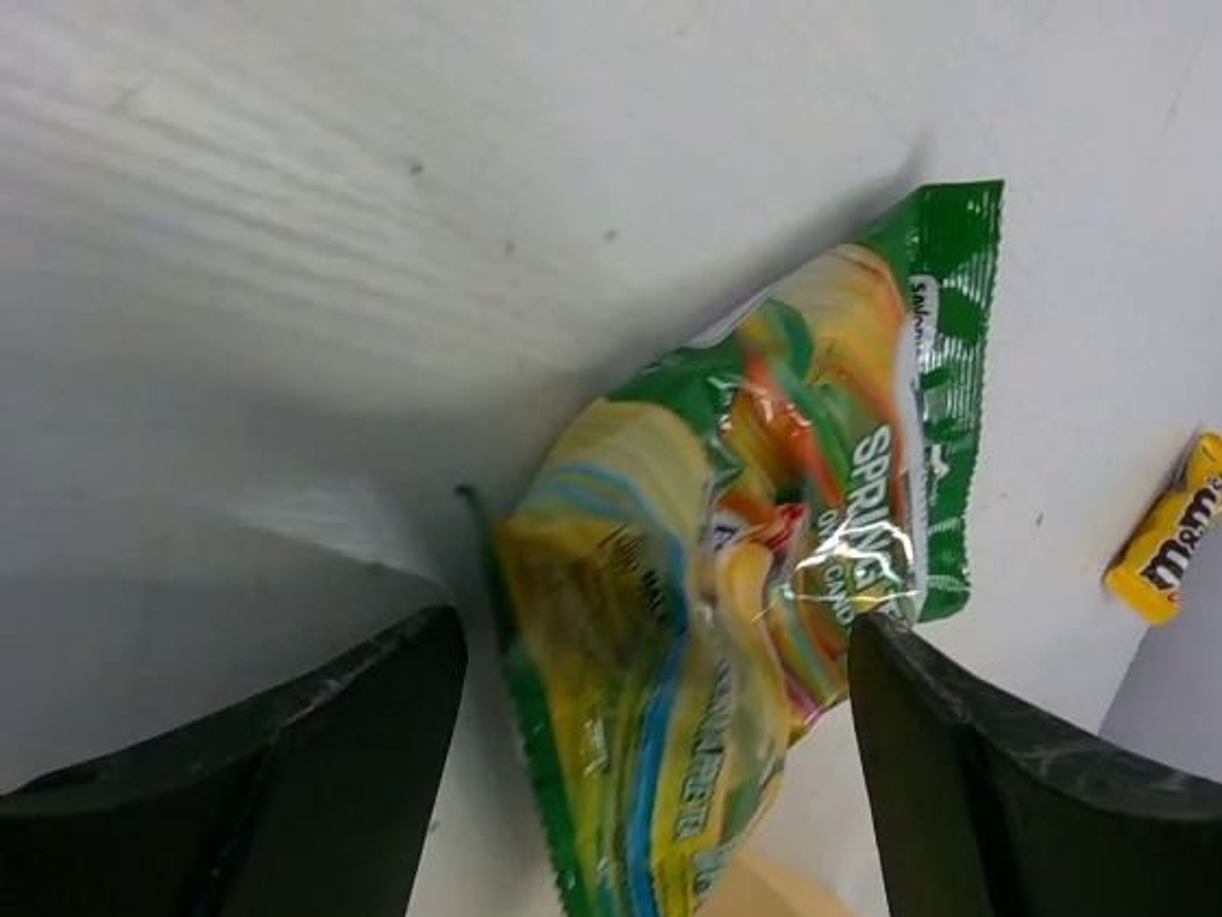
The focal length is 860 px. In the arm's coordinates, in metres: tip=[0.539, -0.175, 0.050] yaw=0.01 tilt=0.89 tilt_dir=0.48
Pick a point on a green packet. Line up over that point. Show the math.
Green packet: at (763, 491)
Where the gripper would land: (649, 627)
Error right in the picture ≈ 0.031 m
Error up in the picture ≈ 0.015 m
Picture right, in the arm's axes = (cos(yaw), sin(yaw)) = (cos(0.01), sin(0.01)) = (1.000, 0.010)
Picture up, in the arm's axes = (-sin(yaw), cos(yaw)) = (-0.010, 1.000)
Move = error right × picture right + error up × picture up = 0.031 × (1.000, 0.010) + 0.015 × (-0.010, 1.000) = (0.031, 0.015) m
Goal = tip + move = (0.539, -0.175) + (0.031, 0.015) = (0.570, -0.160) m
Distance to move = √(0.031² + 0.015²) = 0.034 m
Already lined up (within 0.02 m)? 0.034 ≥ 0.02, so no
